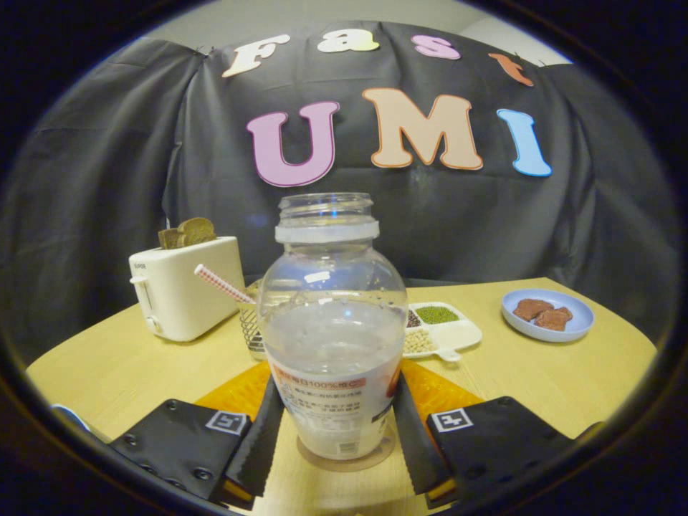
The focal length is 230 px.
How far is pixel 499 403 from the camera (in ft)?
0.201

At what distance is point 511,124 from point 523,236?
0.426 meters

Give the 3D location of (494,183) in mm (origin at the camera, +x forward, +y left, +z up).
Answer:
(535, -423, 248)

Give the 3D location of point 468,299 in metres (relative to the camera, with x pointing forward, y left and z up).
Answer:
(0.374, -0.223, -0.083)

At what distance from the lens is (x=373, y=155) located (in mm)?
568

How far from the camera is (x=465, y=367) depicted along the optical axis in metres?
0.206

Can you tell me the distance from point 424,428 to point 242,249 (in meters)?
0.734

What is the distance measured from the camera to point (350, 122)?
55.8 cm

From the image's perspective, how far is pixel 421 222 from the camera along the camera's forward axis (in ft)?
1.941

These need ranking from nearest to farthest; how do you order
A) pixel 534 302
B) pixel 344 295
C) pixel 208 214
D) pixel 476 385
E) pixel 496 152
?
pixel 344 295, pixel 476 385, pixel 534 302, pixel 496 152, pixel 208 214

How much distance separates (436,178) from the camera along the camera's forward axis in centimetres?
55.9

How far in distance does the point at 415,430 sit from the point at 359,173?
2.039 ft

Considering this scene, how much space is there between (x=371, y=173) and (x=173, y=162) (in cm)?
72.5

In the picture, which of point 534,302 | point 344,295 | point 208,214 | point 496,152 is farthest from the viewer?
point 208,214

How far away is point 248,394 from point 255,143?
0.750m

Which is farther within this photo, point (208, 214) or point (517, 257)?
point (208, 214)

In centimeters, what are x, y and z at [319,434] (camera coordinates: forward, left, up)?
(9.1, 1.3, -10.9)

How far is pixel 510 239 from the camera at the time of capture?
557 mm

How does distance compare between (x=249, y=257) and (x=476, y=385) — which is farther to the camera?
(x=249, y=257)

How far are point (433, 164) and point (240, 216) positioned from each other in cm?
59.0

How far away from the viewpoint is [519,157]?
0.501 metres

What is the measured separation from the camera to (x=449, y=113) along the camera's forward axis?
1.669ft

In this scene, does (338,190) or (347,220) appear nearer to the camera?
(347,220)
